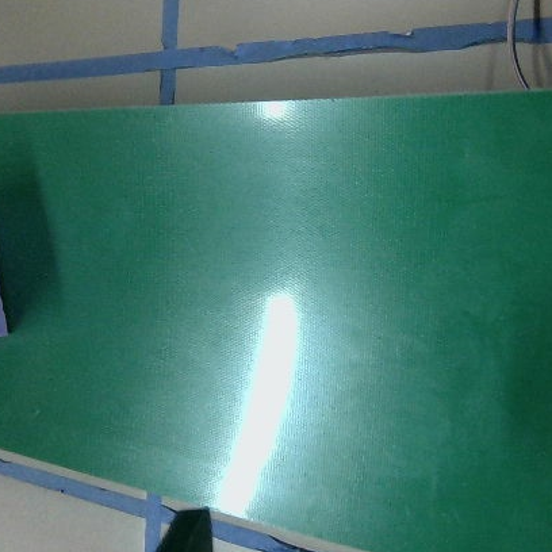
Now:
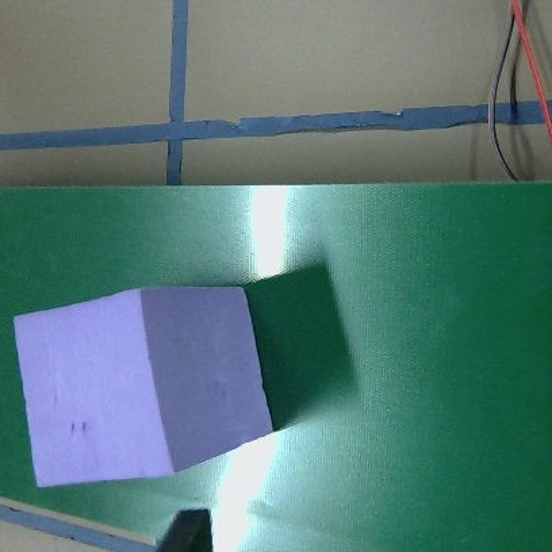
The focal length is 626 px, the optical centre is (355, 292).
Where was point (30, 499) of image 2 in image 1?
[9, 447]
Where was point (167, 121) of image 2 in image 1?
[159, 48]
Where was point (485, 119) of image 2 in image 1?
[503, 38]
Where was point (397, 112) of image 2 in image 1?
[406, 33]
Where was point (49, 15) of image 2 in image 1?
out of view
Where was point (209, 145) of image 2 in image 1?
[203, 74]
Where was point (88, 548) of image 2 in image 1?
[79, 502]
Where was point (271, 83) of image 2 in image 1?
[270, 4]
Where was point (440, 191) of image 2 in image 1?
[451, 103]
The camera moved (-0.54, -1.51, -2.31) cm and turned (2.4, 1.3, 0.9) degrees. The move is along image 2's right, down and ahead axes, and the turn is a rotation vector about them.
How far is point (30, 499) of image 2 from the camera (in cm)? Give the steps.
Match in image 1: (9, 447)
Lens distortion: small
Without the rotation = (9, 447) rotated by (-2.4, -1.3, -0.9) degrees = (-11, 483)
Parallax in x = -11 - 30 = -41 px
Pixels from centre = -11 - 355 = -366 px
Depth = (focal length × move right - pixels from centre × move ahead) / parallax = (626 × (-0.54) - (-366) × (-2.31)) / (-41) = (-338.04 - 845.46) / (-41) = -1183.5 / (-41) = 28.9 cm
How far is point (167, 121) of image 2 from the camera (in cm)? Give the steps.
Match in image 1: (159, 48)
Lens distortion: small
Without the rotation = (159, 48) rotated by (-2.4, -1.3, -0.9) degrees = (143, 79)
Parallax in y = 79 - 121 = -42 px
Pixels from centre = 79 - 292 = -213 px
Depth = (focal length × move down - pixels from centre × move ahead) / parallax = (626 × (-1.51) - (-213) × (-2.31)) / (-42) = (-945.26 - 492.03) / (-42) = -1437.29 / (-42) = 34.2 cm
